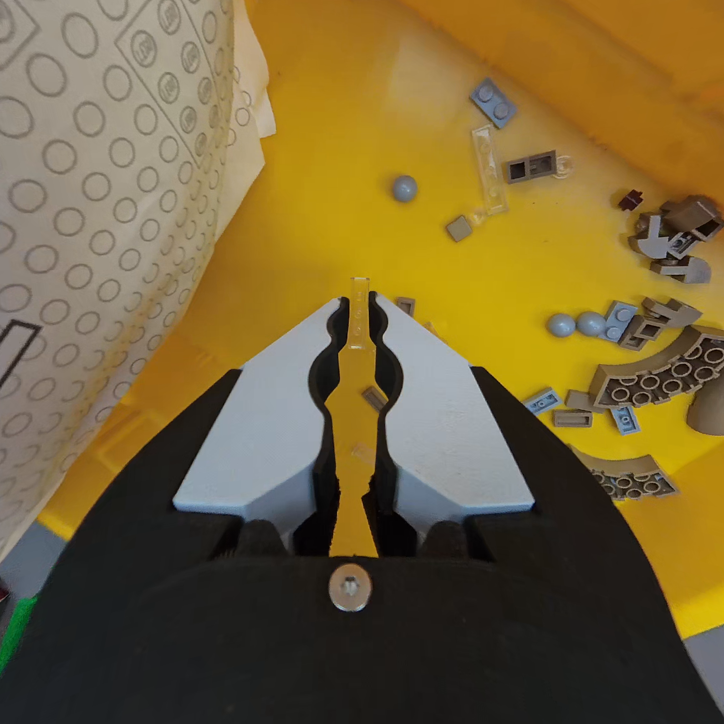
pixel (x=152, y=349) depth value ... 0.122 metres
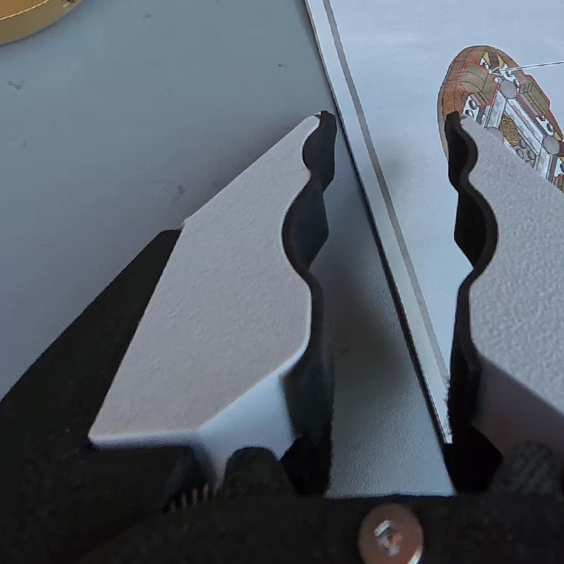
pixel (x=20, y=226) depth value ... 0.137 metres
